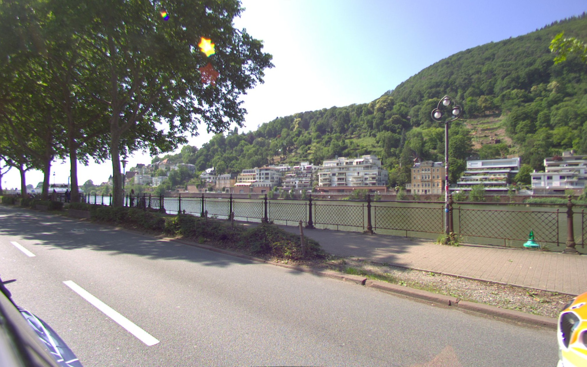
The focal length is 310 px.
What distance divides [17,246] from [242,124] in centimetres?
1583

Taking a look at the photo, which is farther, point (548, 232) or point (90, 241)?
point (90, 241)

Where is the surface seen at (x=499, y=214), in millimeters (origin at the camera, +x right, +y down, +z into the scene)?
(5342, 793, 7733)

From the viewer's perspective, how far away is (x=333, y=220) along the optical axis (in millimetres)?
11120

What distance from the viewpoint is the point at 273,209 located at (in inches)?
519

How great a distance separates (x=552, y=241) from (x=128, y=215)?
562 inches

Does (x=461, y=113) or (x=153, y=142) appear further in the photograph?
(x=153, y=142)

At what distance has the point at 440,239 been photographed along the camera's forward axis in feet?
27.1

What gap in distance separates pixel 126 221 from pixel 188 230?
17.4ft

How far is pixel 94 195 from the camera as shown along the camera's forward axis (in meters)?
33.9

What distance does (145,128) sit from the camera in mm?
28447

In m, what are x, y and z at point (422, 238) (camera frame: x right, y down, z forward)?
(3.98, 1.63, 9.12)

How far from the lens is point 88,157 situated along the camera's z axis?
167 feet

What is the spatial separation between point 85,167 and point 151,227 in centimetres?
4888

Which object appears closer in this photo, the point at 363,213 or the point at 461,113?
the point at 461,113

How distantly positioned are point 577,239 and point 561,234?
0.92 feet

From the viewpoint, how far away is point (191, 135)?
82.1ft

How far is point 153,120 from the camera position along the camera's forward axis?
1342 inches

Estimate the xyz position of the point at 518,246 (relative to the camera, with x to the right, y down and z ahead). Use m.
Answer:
(5.83, 1.58, 7.74)

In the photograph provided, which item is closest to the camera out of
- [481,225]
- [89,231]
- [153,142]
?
[481,225]

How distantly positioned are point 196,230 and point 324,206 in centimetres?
471

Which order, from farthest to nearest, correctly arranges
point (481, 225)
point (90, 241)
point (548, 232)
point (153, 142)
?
point (153, 142)
point (90, 241)
point (481, 225)
point (548, 232)

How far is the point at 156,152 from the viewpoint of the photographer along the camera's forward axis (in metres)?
33.8
